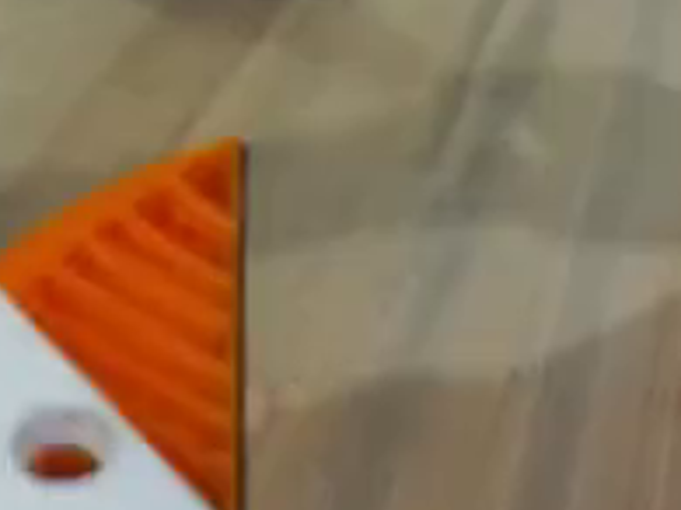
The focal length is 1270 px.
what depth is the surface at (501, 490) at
Approx. 37.0 cm.
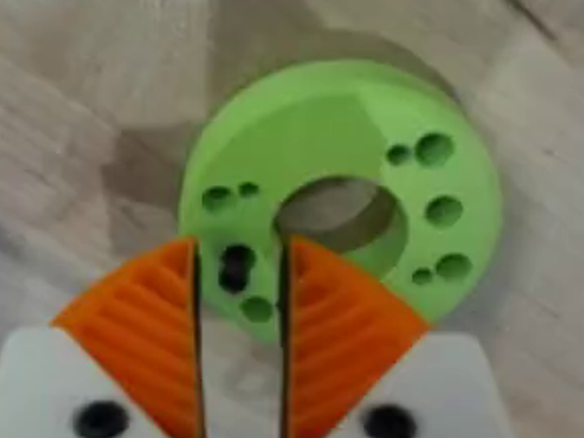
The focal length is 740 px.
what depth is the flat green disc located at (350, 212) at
Approx. 22.1 cm.
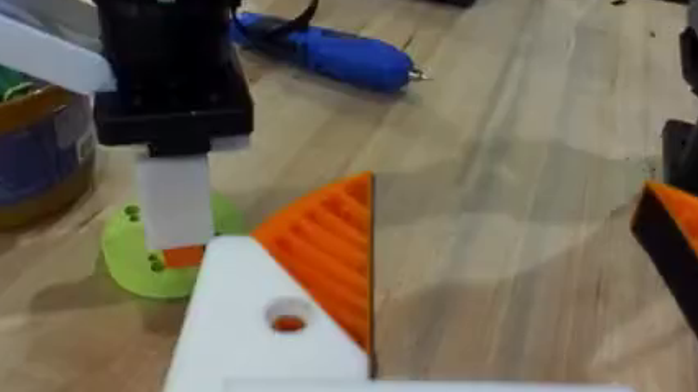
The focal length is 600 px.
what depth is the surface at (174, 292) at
Approx. 35.9 cm.
